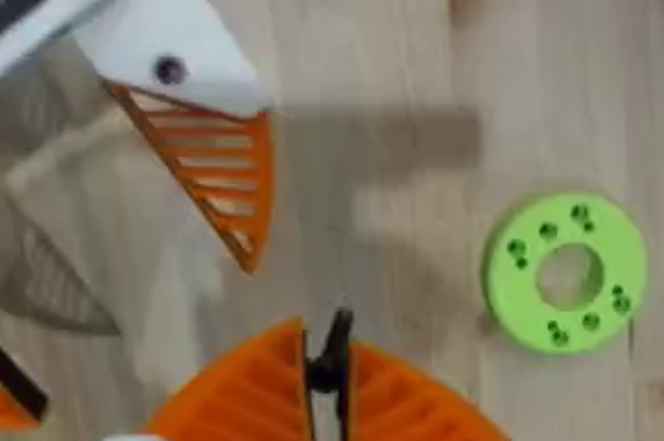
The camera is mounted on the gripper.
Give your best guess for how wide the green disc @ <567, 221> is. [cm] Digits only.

8.8

